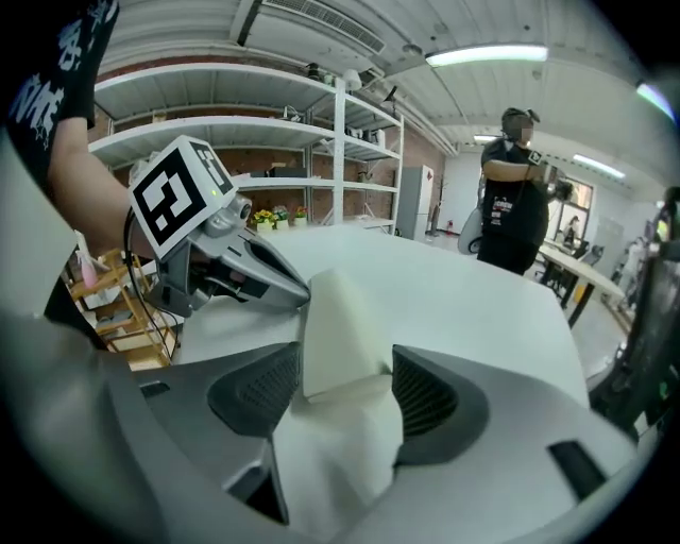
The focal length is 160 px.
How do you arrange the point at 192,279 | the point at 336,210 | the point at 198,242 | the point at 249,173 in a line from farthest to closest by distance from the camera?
1. the point at 336,210
2. the point at 249,173
3. the point at 192,279
4. the point at 198,242

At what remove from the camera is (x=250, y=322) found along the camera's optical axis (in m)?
0.169

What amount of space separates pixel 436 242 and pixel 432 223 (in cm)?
76.9

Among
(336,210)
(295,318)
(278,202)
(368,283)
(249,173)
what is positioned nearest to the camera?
(295,318)

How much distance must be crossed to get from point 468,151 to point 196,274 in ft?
20.606

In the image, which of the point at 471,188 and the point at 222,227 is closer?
the point at 222,227

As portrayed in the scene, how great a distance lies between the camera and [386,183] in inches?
106.95

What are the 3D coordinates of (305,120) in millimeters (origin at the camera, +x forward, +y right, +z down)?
(1415, -418, -1679)

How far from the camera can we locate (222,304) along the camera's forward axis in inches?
7.58

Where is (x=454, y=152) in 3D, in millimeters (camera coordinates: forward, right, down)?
(3517, 3267, -3398)

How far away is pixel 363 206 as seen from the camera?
8.299 feet

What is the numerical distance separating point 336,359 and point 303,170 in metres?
1.342

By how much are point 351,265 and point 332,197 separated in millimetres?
1998

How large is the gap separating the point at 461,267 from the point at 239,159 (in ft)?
6.314

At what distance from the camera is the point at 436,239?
13.066ft

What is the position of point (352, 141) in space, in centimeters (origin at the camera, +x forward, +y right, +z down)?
(126.2, 9.1, -117.5)

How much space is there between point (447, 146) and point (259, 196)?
488.6 cm

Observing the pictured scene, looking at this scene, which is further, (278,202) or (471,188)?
(471,188)

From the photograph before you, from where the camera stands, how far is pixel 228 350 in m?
0.131

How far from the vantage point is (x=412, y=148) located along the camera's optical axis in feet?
9.613

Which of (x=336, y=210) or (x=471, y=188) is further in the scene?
(x=471, y=188)

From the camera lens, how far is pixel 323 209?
6.787 feet

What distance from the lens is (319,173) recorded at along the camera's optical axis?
6.051 ft
